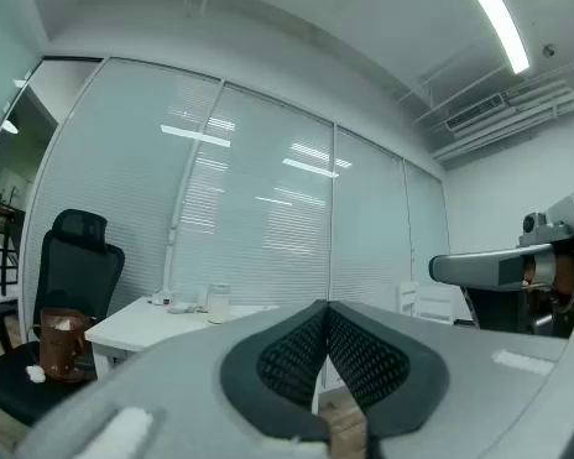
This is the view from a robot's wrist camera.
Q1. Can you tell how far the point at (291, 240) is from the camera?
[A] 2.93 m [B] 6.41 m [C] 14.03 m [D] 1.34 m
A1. D

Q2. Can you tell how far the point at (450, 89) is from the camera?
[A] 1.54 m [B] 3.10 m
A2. A

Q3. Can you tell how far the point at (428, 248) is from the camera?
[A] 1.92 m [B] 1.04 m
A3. A

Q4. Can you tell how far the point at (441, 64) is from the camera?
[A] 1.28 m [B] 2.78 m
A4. A

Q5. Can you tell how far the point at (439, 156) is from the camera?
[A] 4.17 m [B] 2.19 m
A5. B

